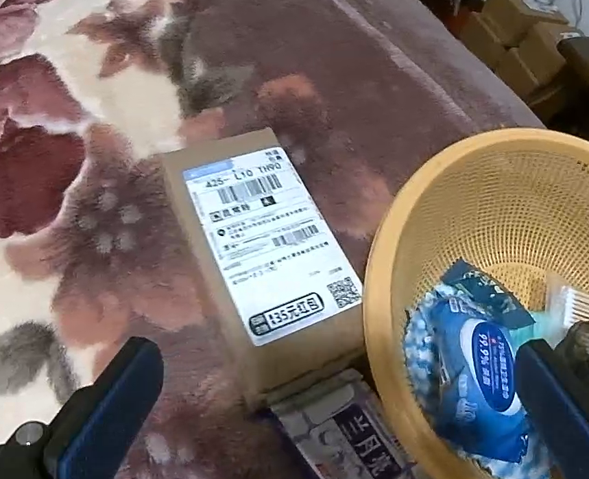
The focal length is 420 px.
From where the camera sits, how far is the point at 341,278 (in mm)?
251

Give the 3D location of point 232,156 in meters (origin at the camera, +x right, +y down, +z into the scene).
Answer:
(-0.044, -0.057, 0.290)

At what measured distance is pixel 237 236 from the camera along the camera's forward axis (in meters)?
0.257

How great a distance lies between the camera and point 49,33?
0.418 m

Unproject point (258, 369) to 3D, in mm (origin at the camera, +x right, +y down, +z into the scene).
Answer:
(-20, 70, 219)

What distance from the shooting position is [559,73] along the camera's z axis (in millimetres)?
971

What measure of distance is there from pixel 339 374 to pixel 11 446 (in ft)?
0.774

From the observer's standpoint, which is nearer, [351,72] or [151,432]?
[151,432]

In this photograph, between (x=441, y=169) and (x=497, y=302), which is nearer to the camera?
(x=441, y=169)

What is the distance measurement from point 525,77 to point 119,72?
1.259 metres

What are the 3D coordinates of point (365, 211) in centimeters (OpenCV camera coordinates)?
(6.0, -2.4, 35.1)

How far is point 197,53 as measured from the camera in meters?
0.416

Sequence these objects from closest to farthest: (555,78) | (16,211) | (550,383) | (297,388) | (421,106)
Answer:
(550,383), (297,388), (16,211), (421,106), (555,78)

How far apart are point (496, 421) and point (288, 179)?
206mm

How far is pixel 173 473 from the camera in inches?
9.56

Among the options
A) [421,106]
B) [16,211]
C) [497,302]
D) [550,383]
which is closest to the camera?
[550,383]

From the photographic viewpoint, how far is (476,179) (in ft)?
0.944

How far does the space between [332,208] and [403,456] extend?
20.5cm

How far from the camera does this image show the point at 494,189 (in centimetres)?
29.8

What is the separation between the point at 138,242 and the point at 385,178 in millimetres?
218

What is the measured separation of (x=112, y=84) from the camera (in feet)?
1.271

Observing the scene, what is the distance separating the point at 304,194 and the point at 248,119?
14.8cm
